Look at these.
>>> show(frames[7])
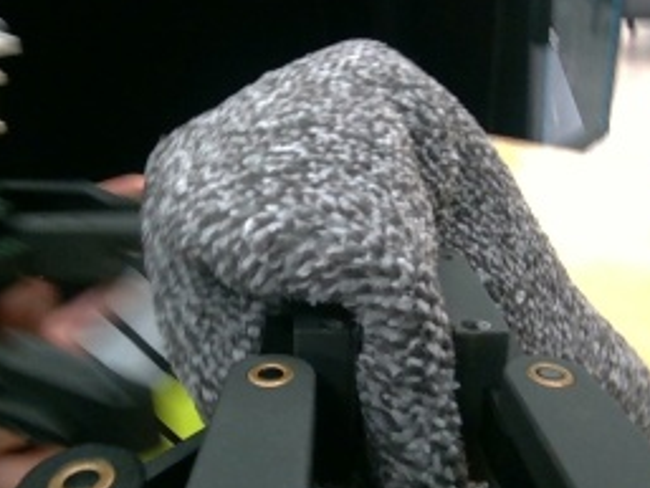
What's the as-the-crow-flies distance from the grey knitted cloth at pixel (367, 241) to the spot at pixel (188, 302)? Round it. 0.03 m
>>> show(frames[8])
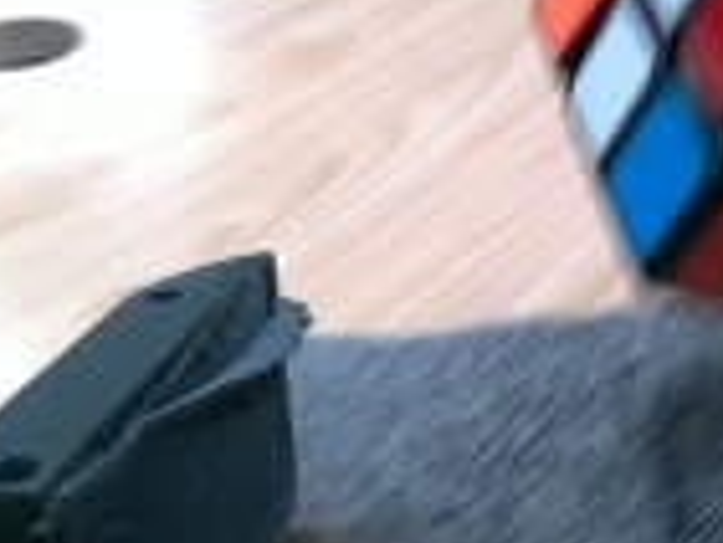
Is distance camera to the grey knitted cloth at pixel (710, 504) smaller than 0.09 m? No
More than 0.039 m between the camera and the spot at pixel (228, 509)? Yes
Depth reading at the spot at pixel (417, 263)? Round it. 0.34 m
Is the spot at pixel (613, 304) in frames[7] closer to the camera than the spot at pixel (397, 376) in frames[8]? No
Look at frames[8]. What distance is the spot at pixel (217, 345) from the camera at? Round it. 0.09 m
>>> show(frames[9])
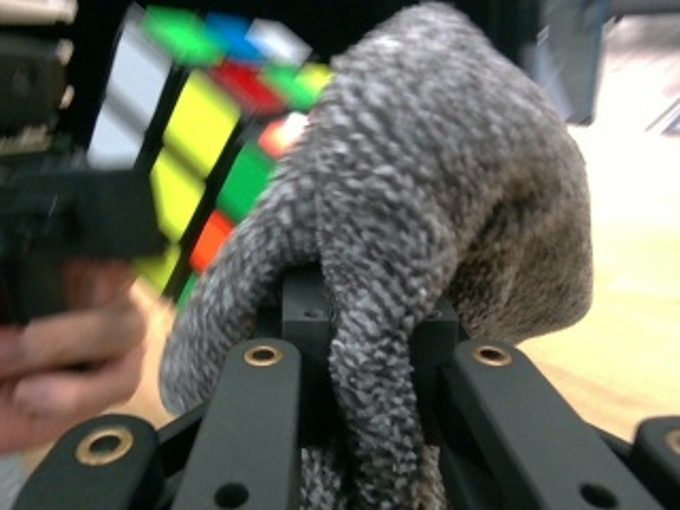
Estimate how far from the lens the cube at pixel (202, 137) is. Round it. 0.13 m
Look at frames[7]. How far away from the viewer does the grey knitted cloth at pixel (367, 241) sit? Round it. 0.07 m
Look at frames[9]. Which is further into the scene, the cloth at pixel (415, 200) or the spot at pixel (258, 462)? The cloth at pixel (415, 200)
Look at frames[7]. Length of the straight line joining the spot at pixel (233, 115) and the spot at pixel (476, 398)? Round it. 0.06 m
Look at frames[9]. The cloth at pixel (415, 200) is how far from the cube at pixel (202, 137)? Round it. 0.08 m
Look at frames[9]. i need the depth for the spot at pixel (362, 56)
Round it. 0.08 m
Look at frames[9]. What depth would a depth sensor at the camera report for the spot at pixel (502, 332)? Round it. 0.12 m
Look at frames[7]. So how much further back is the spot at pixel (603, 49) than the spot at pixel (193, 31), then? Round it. 0.69 m
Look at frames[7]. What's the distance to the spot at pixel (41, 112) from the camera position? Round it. 0.97 m
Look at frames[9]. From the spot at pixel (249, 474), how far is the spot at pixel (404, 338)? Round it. 0.03 m
